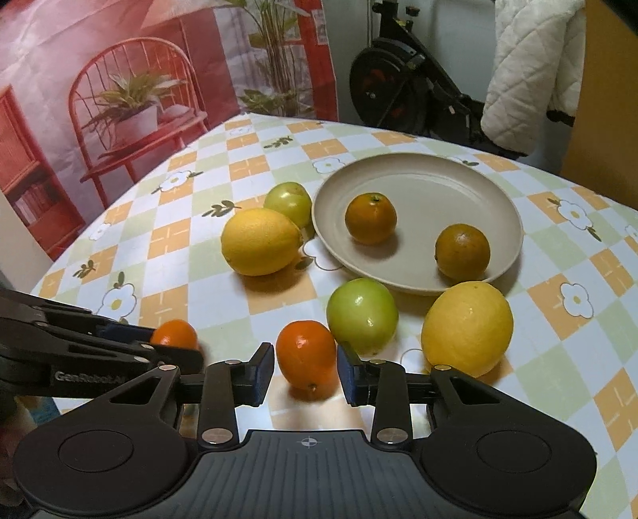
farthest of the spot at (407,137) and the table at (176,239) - The spot at (407,137)
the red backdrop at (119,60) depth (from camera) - 556 millimetres
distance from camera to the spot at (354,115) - 1400 millimetres
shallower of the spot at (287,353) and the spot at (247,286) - The spot at (287,353)
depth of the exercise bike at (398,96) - 1013 millimetres
